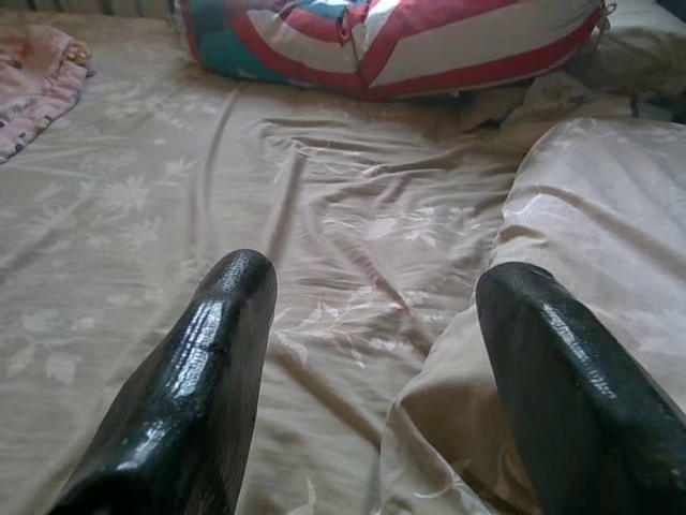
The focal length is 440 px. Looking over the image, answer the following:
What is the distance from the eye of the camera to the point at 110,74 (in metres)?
0.99

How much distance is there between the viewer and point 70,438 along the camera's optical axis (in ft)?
1.22

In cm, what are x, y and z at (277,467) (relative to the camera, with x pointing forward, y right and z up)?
(35.1, -5.4, -16.9)

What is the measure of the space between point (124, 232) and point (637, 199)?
0.65 m

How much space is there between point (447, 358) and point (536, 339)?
310mm

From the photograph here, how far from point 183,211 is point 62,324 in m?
0.23

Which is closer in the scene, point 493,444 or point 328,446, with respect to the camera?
point 493,444

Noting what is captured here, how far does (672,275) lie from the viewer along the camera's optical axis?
392 mm

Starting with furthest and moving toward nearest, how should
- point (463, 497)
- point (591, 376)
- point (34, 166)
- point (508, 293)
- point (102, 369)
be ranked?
point (34, 166)
point (102, 369)
point (463, 497)
point (508, 293)
point (591, 376)

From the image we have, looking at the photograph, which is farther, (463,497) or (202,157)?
(202,157)

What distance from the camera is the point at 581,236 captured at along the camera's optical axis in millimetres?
446

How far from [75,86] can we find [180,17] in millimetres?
271

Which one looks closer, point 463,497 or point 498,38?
point 463,497

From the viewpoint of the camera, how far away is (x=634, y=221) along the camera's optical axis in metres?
0.46

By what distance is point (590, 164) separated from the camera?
561 mm

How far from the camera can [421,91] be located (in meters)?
0.86

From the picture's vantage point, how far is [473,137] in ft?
2.68

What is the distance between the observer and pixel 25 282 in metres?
0.51

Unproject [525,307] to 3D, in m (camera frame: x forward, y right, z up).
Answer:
(0.080, 0.034, -0.009)

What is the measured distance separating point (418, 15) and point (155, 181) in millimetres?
543

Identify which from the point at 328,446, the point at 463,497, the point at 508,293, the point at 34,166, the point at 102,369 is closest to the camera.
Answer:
the point at 508,293

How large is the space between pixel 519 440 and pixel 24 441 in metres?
0.44

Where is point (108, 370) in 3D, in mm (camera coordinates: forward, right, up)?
(423, -231, -109)
